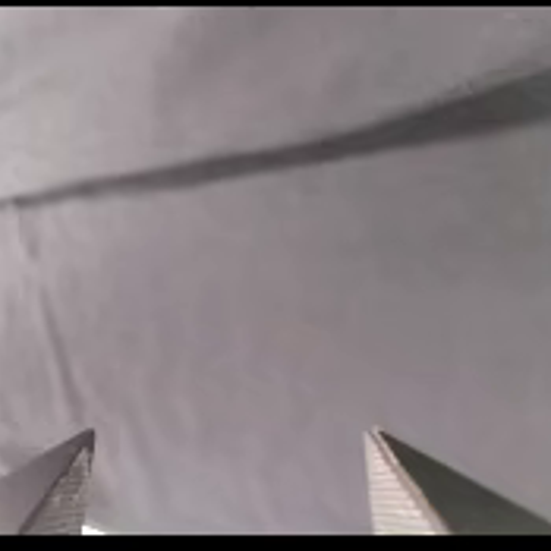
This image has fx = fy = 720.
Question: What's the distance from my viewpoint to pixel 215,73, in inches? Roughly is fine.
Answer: Roughly 11 inches

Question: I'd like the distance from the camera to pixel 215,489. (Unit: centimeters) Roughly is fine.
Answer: Roughly 33 centimeters

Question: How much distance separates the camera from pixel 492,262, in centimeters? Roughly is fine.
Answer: Roughly 22 centimeters

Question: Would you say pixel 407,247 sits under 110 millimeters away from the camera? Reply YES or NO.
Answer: NO

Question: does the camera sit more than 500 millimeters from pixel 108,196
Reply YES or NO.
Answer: NO

